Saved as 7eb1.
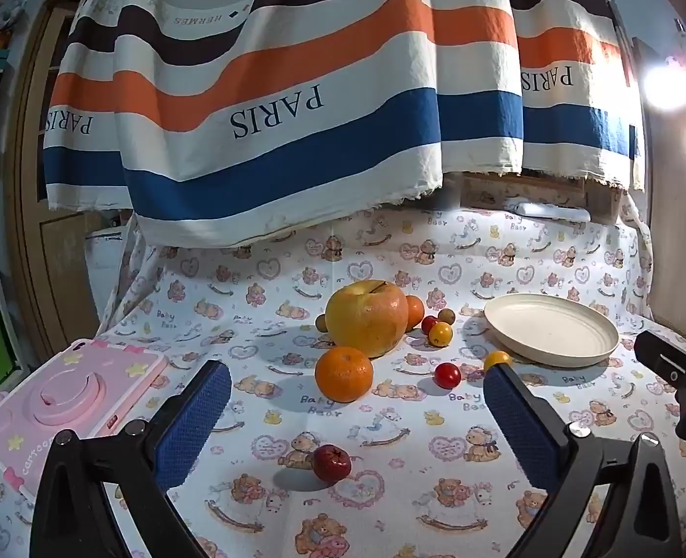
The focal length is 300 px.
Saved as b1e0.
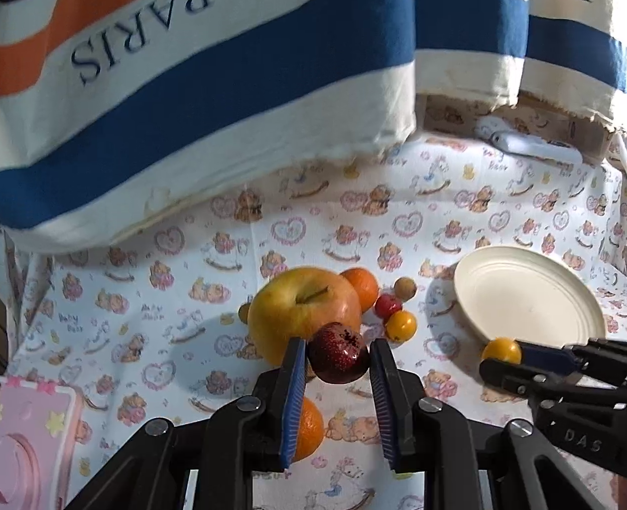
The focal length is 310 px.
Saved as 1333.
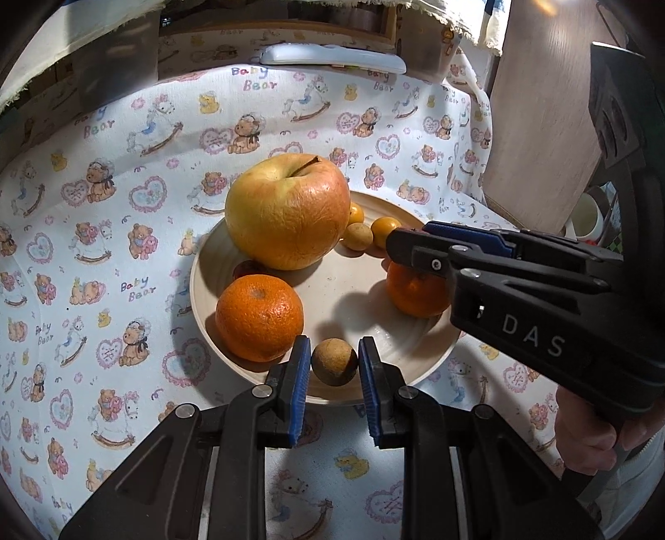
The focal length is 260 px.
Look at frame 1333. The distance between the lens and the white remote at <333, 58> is 15.8 cm.
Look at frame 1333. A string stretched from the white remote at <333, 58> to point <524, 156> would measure 31.0 cm.
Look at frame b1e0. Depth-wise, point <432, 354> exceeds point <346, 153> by 6.6 cm.
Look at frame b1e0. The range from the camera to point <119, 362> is 25.2 cm.
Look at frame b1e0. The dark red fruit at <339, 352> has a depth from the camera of 11.1 cm.
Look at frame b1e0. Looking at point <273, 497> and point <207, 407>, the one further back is point <207, 407>.
